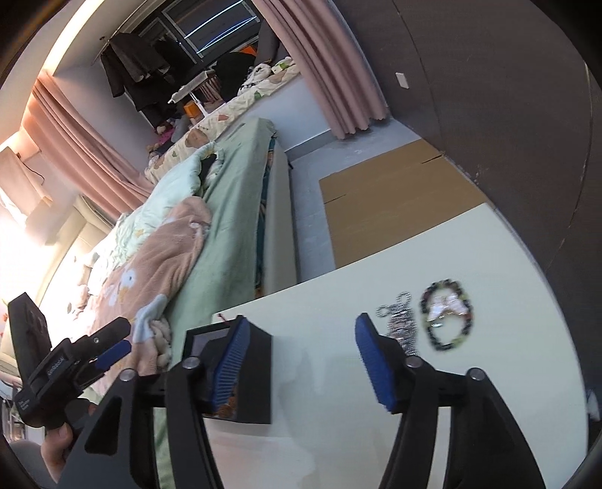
Q1. The spot at pixel column 130, row 187 is how far from the camera? (Unit: inches) Just the number.
A1. 60.8

Q2. How far is the spot at pixel column 353, row 257 away from the spot at pixel column 309, row 368? (Unit: inches) Just the number.
A2. 26.7

Q3. Depth ordering question: the spot at pixel column 210, row 91 in front of the spot at pixel column 353, row 252 relative to the camera? Write 1 for yes and 0 for no.
A3. 0

Q4. What depth would a depth sensor at the camera report for the spot at pixel column 166, row 161? (Unit: inches) Just the number.
A4. 61.5

Q5. Let me know the depth of the spot at pixel column 309, row 368. (Unit: inches) Just the number.
A5. 9.3

